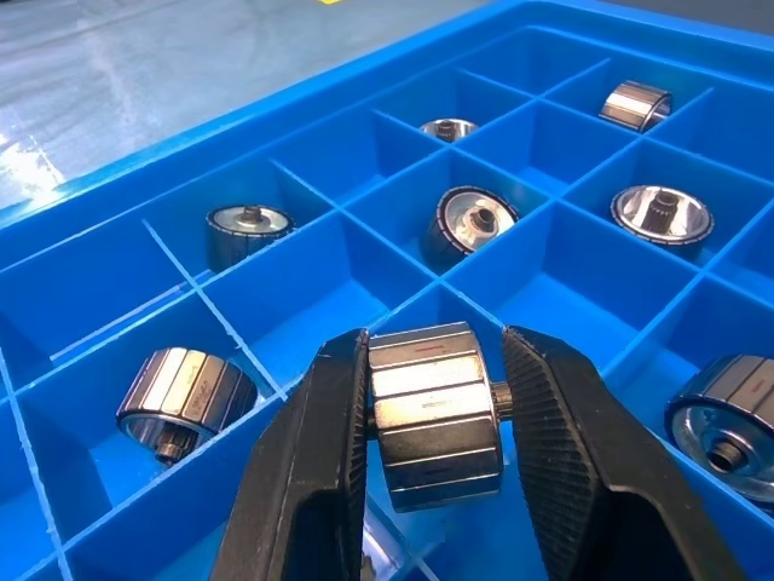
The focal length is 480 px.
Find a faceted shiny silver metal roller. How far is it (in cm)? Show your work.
Location: (433, 402)
Edge pixels: (418, 329), (451, 501)
Size in the image = √((451 - 418)² + (501 - 329)²) = 175 px
Physical size ≈ 3.3 cm
Depth = focal length × physical size / size in the image = 480 × 3.3 / 175 = 9.1 cm
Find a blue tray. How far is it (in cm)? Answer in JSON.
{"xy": [105, 279], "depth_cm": 16.7}
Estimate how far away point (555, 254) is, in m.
0.173
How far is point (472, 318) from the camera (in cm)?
13.6
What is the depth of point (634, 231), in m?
0.162
